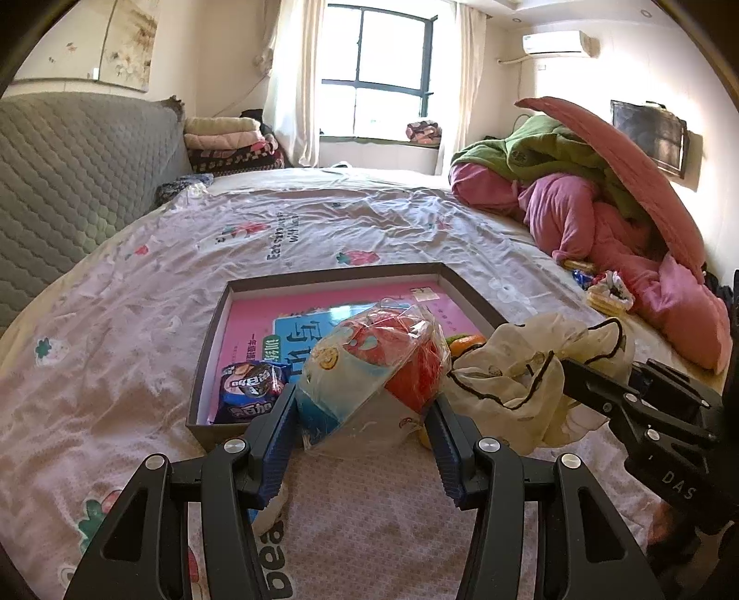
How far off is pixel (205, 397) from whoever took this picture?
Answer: Relative to the camera, pixel (205, 397) sits at a depth of 20.8 centimetres.
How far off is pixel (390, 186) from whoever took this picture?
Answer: Relative to the camera, pixel (390, 186) sits at a depth of 107.4 centimetres.
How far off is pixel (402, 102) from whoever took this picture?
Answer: Relative to the camera, pixel (402, 102) sits at a depth of 279.9 centimetres.
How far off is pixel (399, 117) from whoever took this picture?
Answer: Relative to the camera, pixel (399, 117) sits at a depth of 290.9 centimetres.
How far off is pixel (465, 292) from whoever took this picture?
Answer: Relative to the camera, pixel (465, 292) sits at a depth of 35.5 centimetres.
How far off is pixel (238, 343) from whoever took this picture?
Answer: Relative to the camera, pixel (238, 343) sits at a depth of 28.7 centimetres.
